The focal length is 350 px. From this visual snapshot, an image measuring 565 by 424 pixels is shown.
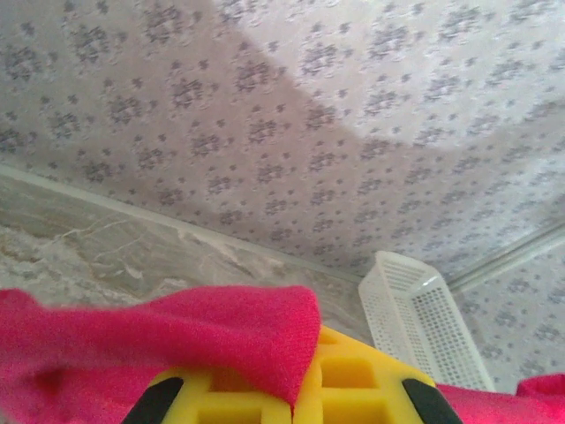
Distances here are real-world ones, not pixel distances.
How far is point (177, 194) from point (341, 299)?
1.358 ft

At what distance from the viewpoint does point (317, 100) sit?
18.79 inches

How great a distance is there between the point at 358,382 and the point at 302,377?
1.5 cm

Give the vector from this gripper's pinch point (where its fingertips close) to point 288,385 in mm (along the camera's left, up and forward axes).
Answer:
(1, 5, -33)

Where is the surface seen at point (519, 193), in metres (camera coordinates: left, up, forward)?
(-0.470, 0.038, 0.693)

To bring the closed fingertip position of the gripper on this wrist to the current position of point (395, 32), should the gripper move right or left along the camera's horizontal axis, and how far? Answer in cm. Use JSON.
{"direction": "right", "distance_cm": 13.1}

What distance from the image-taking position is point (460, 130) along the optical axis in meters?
0.55

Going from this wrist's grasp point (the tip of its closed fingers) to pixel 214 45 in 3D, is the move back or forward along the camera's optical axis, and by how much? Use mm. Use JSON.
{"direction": "forward", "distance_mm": 312}

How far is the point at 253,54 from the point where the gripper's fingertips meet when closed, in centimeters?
39.9

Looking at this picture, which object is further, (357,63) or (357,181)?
(357,181)

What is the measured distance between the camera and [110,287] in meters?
0.47

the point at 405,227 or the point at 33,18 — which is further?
the point at 405,227

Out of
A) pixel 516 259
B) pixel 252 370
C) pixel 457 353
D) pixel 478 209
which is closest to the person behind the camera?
pixel 252 370

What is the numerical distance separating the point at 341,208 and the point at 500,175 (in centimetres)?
30.4

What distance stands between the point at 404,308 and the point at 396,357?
0.783 ft

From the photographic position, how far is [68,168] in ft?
1.69

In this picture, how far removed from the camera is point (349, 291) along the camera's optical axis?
0.79 meters

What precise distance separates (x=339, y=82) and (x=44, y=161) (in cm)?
43.8

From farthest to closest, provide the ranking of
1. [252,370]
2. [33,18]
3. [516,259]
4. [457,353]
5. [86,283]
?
[516,259], [457,353], [86,283], [33,18], [252,370]

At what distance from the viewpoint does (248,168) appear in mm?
559

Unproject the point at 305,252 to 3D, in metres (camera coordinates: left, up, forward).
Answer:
(-0.040, -0.087, 0.767)

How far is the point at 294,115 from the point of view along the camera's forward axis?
492 mm

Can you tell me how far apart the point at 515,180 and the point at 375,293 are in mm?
352

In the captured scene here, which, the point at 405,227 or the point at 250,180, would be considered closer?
the point at 250,180

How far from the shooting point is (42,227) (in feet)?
1.53

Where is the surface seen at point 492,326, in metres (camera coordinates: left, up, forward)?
(-0.510, -0.282, 0.851)

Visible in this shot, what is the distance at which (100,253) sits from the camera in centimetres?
49.3
